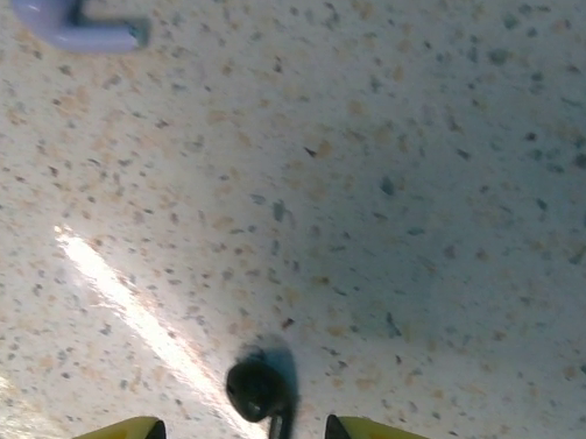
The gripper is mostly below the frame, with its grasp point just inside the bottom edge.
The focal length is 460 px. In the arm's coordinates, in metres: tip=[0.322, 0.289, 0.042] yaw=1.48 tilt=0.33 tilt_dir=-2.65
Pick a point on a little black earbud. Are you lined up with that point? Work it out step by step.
Little black earbud: at (261, 398)
Spot straight below the gripper: (263, 382)
Error right in the image ≈ -0.001 m
Error up in the image ≈ -0.004 m
Image right, in the arm's axes = (cos(yaw), sin(yaw)) = (cos(1.48), sin(1.48)) = (0.091, 0.996)
Image up, in the arm's axes = (-sin(yaw), cos(yaw)) = (-0.996, 0.091)
Move = error right × image right + error up × image up = -0.001 × (0.091, 0.996) + (-0.004) × (-0.996, 0.091) = (0.004, -0.001) m
Target = tip + move = (0.322, 0.289) + (0.004, -0.001) = (0.326, 0.288) m
Length of the move = √(0.004² + (-0.001)²) = 0.004 m
Lined up (within 0.02 m)? 0.004 < 0.02, so yes
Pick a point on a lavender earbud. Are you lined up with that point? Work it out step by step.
Lavender earbud: at (87, 37)
Spot straight below the gripper: (263, 382)
Error right in the image ≈ -0.044 m
Error up in the image ≈ 0.087 m
Image right, in the arm's axes = (cos(yaw), sin(yaw)) = (cos(1.48), sin(1.48)) = (0.091, 0.996)
Image up, in the arm's axes = (-sin(yaw), cos(yaw)) = (-0.996, 0.091)
Move = error right × image right + error up × image up = -0.044 × (0.091, 0.996) + 0.087 × (-0.996, 0.091) = (-0.091, -0.036) m
Target = tip + move = (0.322, 0.289) + (-0.091, -0.036) = (0.231, 0.253) m
Length of the move = √((-0.091)² + (-0.036)²) = 0.098 m
Lined up (within 0.02 m)? 0.098 ≥ 0.02, so no
